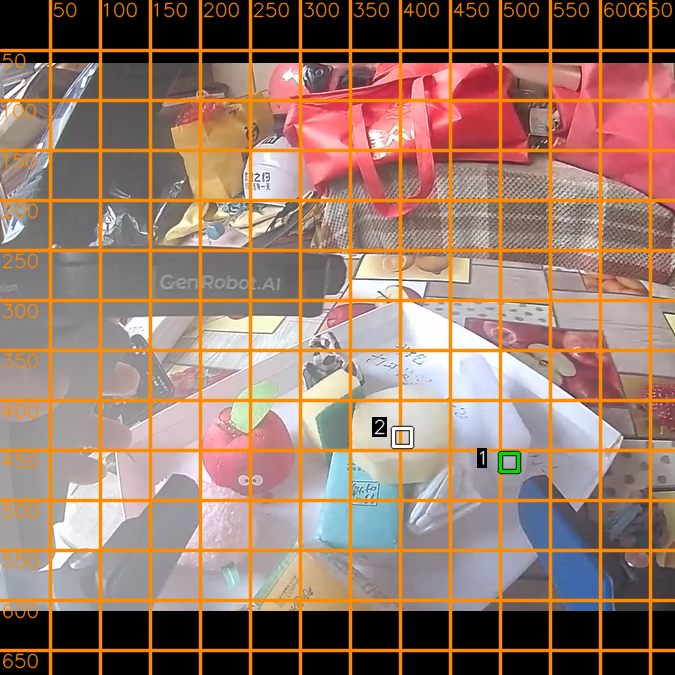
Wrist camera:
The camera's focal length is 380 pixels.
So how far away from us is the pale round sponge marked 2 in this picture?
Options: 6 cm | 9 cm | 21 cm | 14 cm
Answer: 21 cm
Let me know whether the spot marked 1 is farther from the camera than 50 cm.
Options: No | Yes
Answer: No
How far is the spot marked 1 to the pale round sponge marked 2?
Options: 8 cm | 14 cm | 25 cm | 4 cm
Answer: 8 cm
